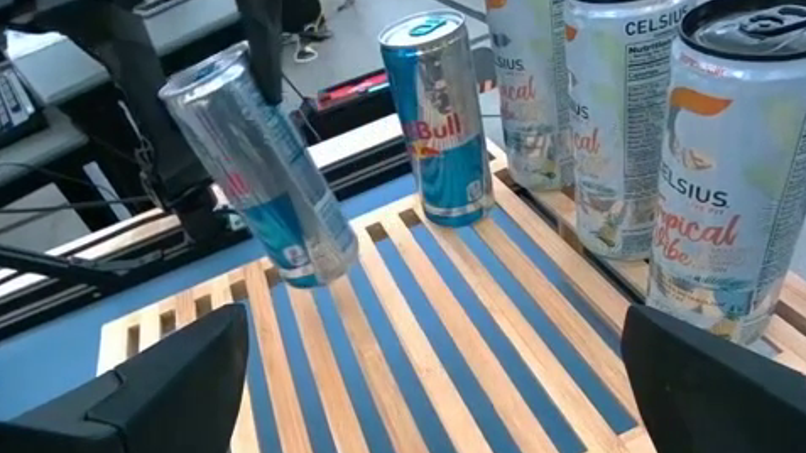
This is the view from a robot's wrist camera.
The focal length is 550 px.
Q1. how far is the white can located at (769, 43) off the gripper centerline, left or right? Report lengths in mm.
A1. Right: 116 mm.

Q2. Along the approach vector, what's the offset from the TCP to the slim blue-and-silver Red Bull can located at (424, 41)? Report lengths in mm.
A2. 230 mm.

Q3. In the direction the gripper is pointing, how far off is the white can located at (769, 43)? Report lengths in mm.
A3. 96 mm.

